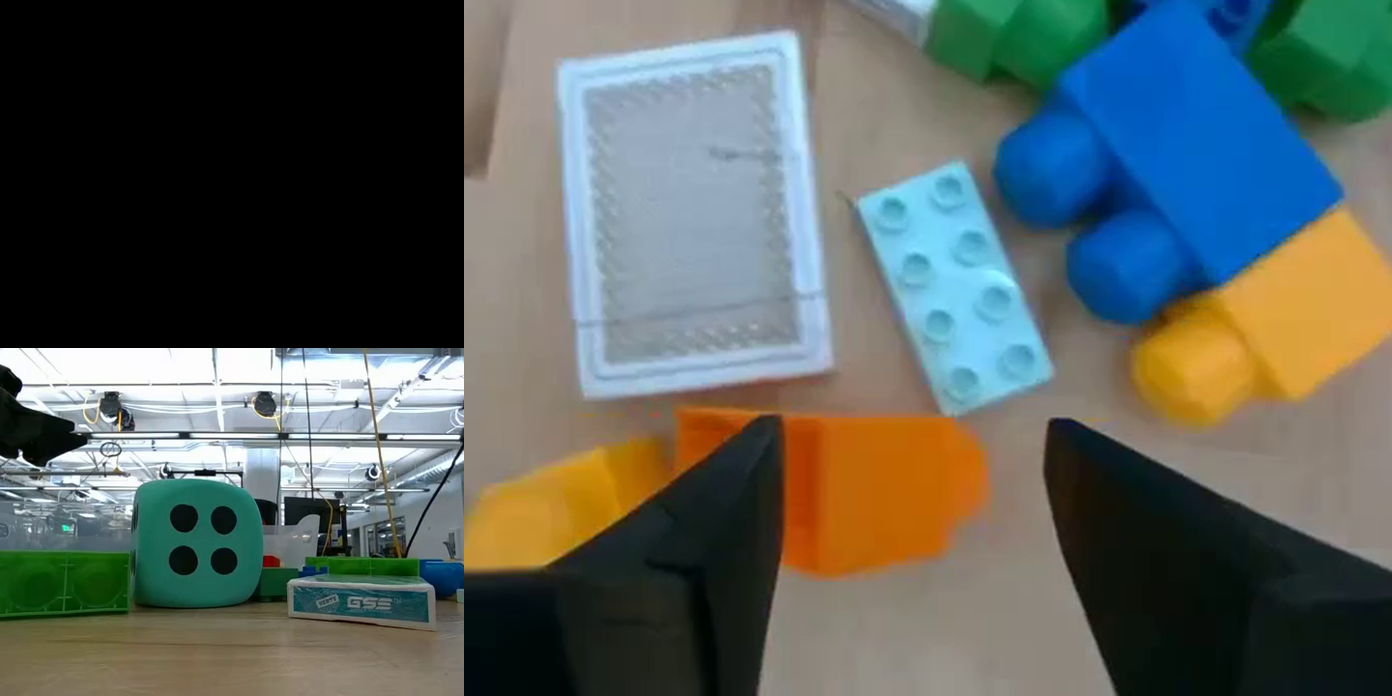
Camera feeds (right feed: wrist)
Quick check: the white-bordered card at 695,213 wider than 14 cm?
no
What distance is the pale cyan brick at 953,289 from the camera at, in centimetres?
about 17.2 cm
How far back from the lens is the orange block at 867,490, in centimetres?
about 13.3 cm
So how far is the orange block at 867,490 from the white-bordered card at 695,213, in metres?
about 0.083 m
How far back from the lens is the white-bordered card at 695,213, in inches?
about 6.6 in
